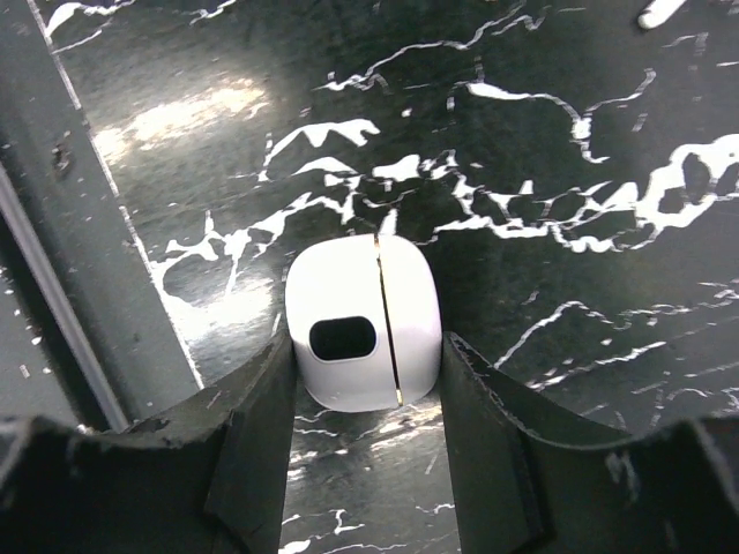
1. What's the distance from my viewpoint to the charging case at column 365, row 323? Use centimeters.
12.4 centimeters
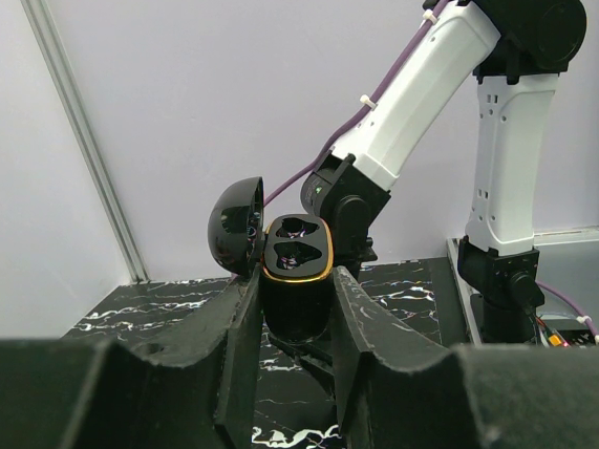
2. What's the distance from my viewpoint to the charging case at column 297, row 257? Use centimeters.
13.5 centimeters
